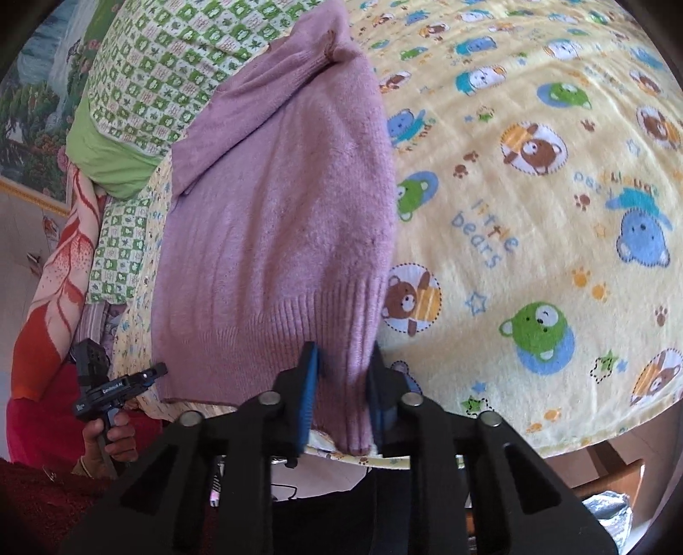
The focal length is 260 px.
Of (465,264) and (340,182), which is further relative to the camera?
(340,182)

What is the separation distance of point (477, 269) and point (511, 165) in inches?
1.94

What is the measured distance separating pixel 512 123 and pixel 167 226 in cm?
56.4

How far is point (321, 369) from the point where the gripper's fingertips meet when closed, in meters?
0.01

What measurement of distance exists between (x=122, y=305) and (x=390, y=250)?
85.2cm

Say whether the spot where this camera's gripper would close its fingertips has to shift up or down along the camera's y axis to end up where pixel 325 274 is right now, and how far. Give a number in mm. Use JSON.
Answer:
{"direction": "up", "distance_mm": 40}

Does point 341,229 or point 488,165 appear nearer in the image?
point 488,165

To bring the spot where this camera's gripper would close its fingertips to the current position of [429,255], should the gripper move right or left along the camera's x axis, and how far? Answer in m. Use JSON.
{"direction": "right", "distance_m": 0.037}

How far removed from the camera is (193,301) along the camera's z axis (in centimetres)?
27.2

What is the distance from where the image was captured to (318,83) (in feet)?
0.77

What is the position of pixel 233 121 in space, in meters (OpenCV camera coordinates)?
(-0.177, -0.269, 0.355)

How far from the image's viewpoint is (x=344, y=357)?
109 millimetres

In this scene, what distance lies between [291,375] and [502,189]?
0.11 m

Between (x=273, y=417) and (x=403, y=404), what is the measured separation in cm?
4.1

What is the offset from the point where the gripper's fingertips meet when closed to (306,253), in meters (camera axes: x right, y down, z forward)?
(-0.018, -0.051, 0.006)

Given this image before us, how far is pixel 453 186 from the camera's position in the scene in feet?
0.34

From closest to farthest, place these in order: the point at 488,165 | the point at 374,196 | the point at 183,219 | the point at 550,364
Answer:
the point at 550,364 → the point at 488,165 → the point at 374,196 → the point at 183,219

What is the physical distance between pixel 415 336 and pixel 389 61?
23.6cm

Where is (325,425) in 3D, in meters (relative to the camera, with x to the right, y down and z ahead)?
(-0.007, 0.071, 0.117)

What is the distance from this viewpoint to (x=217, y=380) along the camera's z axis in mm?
211

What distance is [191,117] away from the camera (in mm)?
516

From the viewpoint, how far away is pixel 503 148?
0.09m

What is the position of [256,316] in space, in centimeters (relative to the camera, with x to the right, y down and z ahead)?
(-5.6, 2.4, 17.1)

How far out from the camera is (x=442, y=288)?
9.9 centimetres

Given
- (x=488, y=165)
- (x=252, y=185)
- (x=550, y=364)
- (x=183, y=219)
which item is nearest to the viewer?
(x=550, y=364)

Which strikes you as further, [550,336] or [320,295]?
[320,295]

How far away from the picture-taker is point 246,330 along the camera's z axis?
181mm
